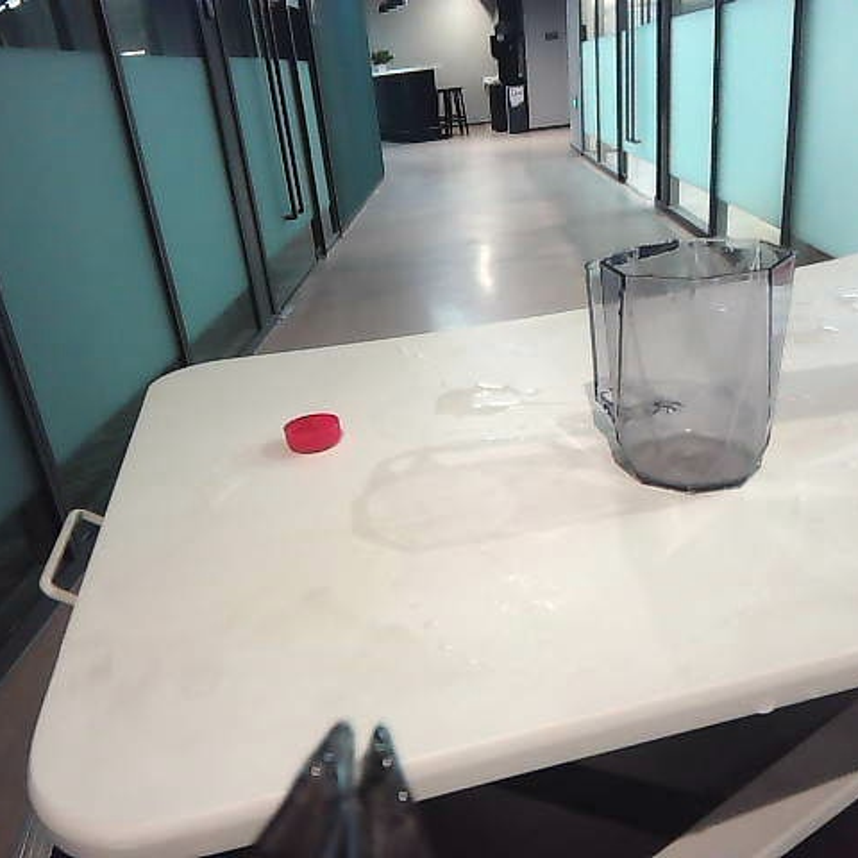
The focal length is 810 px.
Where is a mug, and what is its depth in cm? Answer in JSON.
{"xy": [690, 367], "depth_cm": 35.0}
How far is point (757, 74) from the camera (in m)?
3.056
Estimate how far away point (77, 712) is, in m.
0.285
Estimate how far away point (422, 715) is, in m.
0.265
